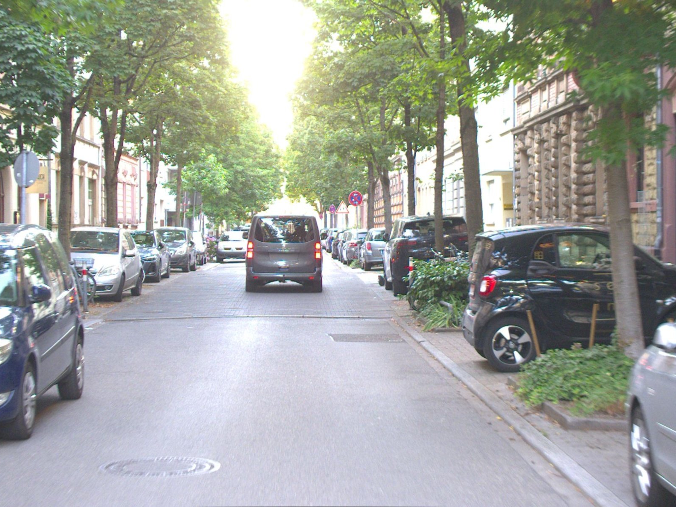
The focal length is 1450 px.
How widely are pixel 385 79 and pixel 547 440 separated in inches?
1017

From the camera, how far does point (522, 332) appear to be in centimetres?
1538

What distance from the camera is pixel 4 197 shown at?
3986 cm

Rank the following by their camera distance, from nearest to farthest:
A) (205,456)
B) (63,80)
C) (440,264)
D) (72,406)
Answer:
(205,456) < (72,406) < (63,80) < (440,264)

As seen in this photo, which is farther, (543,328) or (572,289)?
(572,289)

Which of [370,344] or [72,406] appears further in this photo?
[370,344]

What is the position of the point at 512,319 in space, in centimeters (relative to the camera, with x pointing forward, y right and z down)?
(1566, 188, 71)

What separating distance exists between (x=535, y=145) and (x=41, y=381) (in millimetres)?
31685

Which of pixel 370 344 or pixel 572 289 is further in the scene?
pixel 370 344

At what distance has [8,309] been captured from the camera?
35.6 feet

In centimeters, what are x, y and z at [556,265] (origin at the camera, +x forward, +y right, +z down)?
(1549, 233, 12)

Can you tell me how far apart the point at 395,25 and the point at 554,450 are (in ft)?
87.9

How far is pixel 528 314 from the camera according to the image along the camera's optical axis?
1562 centimetres

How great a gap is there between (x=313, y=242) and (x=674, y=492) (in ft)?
87.7

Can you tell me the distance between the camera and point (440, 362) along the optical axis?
1743 cm

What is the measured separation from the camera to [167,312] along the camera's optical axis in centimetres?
2759

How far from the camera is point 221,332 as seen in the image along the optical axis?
2220 centimetres

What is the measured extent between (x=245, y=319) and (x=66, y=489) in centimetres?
1690

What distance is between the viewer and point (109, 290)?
97.6ft

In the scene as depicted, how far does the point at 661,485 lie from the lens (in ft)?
25.2

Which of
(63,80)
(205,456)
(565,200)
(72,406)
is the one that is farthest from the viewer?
(565,200)

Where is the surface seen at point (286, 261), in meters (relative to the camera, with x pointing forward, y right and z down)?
(34.03, -1.22, 0.19)

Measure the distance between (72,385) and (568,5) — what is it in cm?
538
